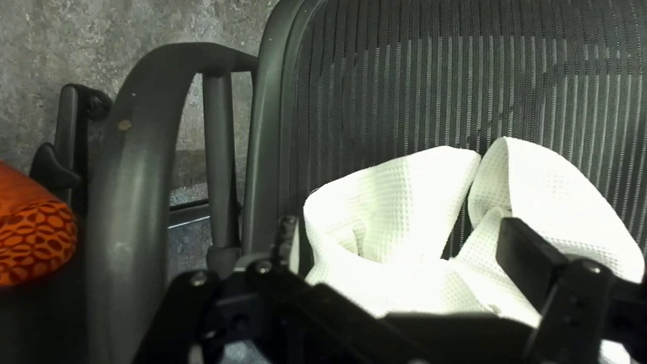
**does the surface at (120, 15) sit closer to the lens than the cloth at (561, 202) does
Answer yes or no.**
no

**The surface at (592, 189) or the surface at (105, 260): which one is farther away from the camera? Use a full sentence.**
Of the surface at (592, 189) and the surface at (105, 260), the camera is farther from the surface at (592, 189).

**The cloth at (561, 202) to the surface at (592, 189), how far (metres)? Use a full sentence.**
In the real scene, the cloth at (561, 202) and the surface at (592, 189) are separated by 0.030 m, point to point.

